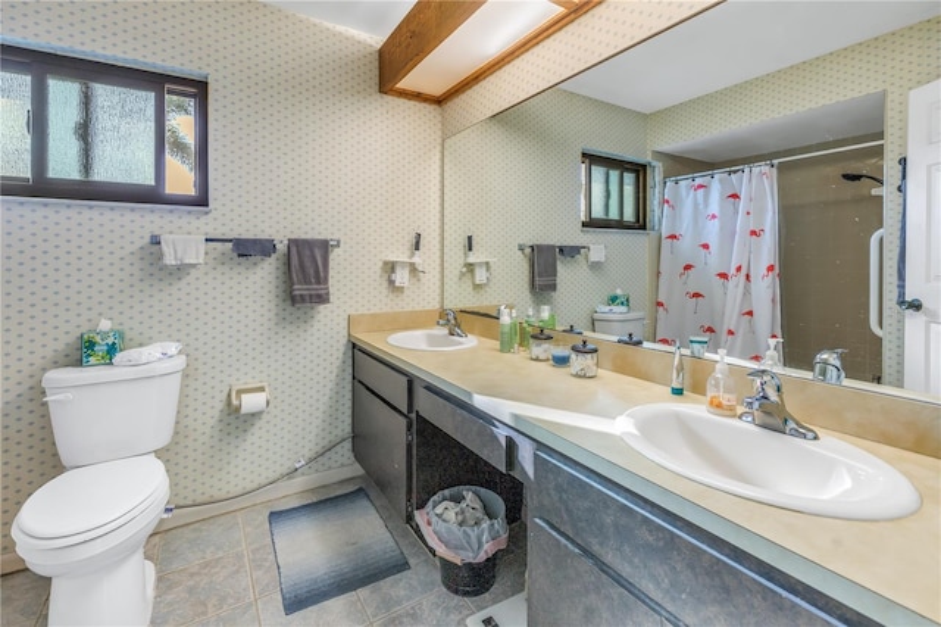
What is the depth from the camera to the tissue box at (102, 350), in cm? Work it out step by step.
Edges: (80, 347), (123, 347)
Actual size across the line of sight ≈ 17.6 cm
Size in pixels = 123 - 80 = 43 px
Focal length ≈ 450 px
Depth = focal length · actual size / size in pixels = 450 · 17.6 / 43 = 184.2 cm
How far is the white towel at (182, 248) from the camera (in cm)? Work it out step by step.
Edges: (160, 250), (205, 250)
Actual size across the line of sight ≈ 19.5 cm
Size in pixels = 205 - 160 = 45 px
Depth = focal length · actual size / size in pixels = 450 · 19.5 / 45 = 195.0 cm
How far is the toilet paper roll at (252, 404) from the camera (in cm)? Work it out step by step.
Edges: (239, 403), (267, 403)
Actual size across the line of sight ≈ 13.4 cm
Size in pixels = 267 - 239 = 28 px
Depth = focal length · actual size / size in pixels = 450 · 13.4 / 28 = 215.4 cm
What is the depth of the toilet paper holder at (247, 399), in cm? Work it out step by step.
Edges: (229, 398), (269, 398)
Actual size across the line of sight ≈ 20.0 cm
Size in pixels = 269 - 229 = 40 px
Depth = focal length · actual size / size in pixels = 450 · 20.0 / 40 = 225.0 cm
